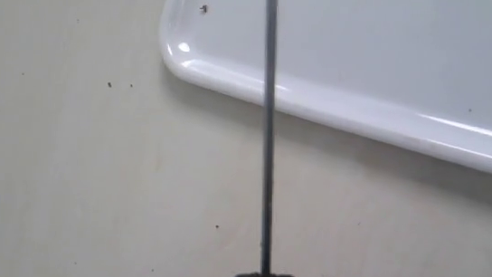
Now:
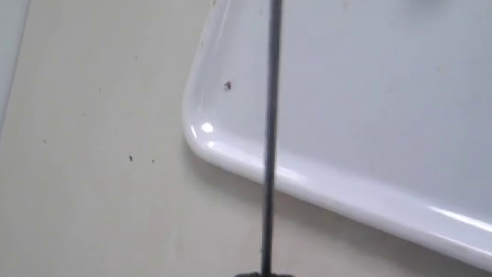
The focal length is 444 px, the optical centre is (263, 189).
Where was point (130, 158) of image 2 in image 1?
[109, 85]
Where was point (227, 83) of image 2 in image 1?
[203, 7]
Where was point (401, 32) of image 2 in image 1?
out of view
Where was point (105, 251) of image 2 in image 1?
[85, 174]
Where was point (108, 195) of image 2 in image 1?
[87, 120]
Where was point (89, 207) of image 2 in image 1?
[68, 134]
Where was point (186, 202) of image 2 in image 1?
[165, 121]
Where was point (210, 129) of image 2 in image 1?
[187, 49]
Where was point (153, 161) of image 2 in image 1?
[131, 85]
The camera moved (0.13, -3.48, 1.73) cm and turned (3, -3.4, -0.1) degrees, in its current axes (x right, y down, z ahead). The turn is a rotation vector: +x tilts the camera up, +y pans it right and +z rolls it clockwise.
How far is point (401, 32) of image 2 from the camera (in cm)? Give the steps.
Match in image 1: out of view, so can't triangulate
Depth ~ 20.4 cm
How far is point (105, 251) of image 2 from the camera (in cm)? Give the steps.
Match in image 1: (85, 174)
Lens distortion: small
Without the rotation = (85, 174) rotated by (-3, 3.4, 0.1) degrees = (115, 197)
Shift in y = 197 - 251 = -54 px
Pixels from centre = 197 - 189 = 8 px
Depth = (focal length * move down - pixels from centre * move ahead) / shift = (444 * (-3.48) - 8 * 1.73) / (-54) = (-1545.12 - 13.84) / (-54) = -1558.96 / (-54) = 28.9 cm
